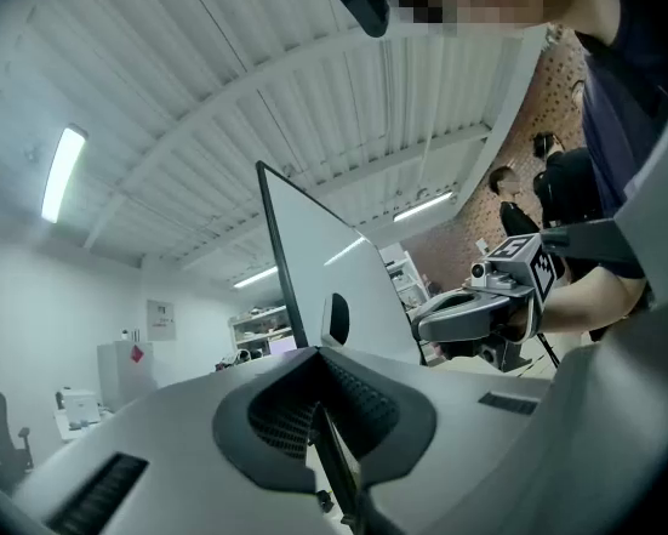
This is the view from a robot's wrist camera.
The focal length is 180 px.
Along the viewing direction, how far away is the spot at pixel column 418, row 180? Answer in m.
2.63 m.

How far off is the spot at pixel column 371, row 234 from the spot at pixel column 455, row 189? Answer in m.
2.22 m.

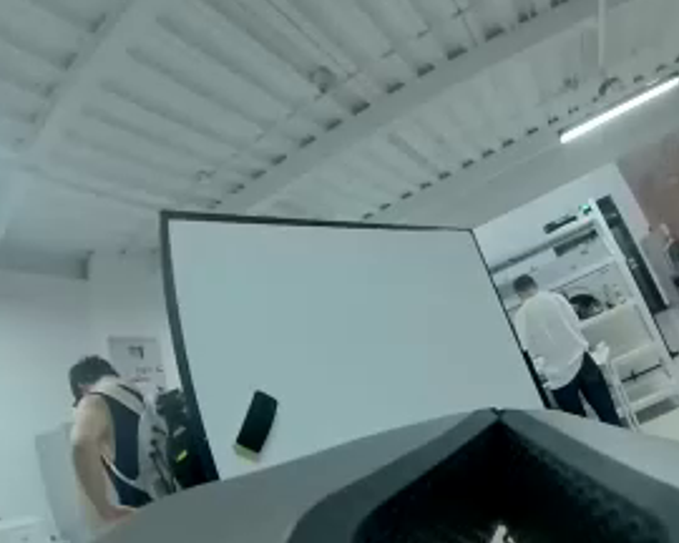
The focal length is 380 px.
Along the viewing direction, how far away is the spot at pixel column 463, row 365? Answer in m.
1.22 m.

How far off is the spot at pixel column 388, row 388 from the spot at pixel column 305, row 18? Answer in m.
1.79 m.

